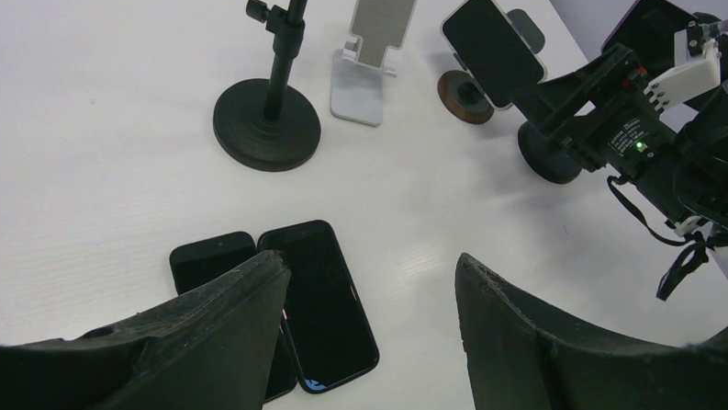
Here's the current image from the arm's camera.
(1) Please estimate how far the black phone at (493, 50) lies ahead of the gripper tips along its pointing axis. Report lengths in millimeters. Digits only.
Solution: 396
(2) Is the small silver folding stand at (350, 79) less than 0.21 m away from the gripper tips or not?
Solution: No
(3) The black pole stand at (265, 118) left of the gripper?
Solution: Yes
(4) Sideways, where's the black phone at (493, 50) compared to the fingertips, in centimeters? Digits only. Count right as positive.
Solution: 14.2
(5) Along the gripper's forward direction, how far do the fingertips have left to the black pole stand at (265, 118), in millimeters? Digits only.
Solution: 256
